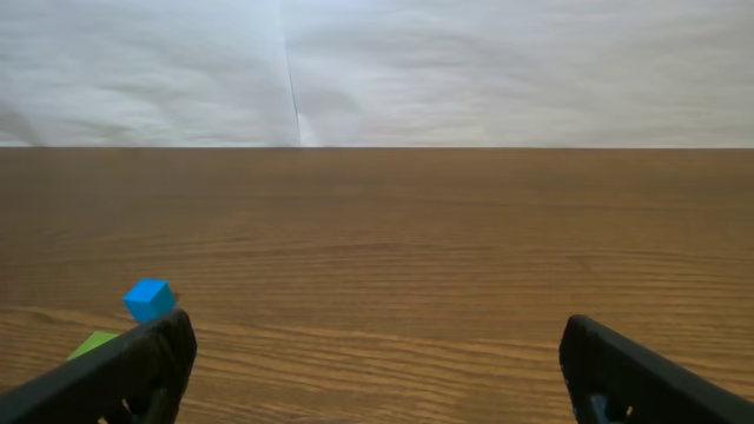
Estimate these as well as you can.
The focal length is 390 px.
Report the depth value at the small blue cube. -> ~33.1 centimeters
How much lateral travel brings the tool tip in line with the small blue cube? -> left: 19.8 centimeters
